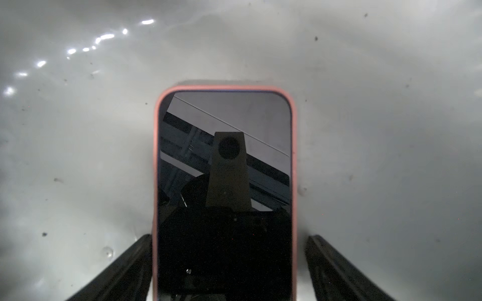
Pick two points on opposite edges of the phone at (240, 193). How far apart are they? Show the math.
Actual span ≈ 7.5 cm
Endpoints: (154, 193), (295, 193)
Span in pixels = 295 − 154 = 141 px
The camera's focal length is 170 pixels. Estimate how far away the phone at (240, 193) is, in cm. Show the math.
Distance from the camera = focal length × actual span ÷ span in pixels = 170 × 7.5 ÷ 141 = 9.0 cm
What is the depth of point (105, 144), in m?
0.09
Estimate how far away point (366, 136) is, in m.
0.09
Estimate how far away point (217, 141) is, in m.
0.09
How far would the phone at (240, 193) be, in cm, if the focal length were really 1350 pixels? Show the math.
Distance from the camera = focal length × actual span ÷ span in pixels = 1350 × 7.5 ÷ 141 = 71.8 cm
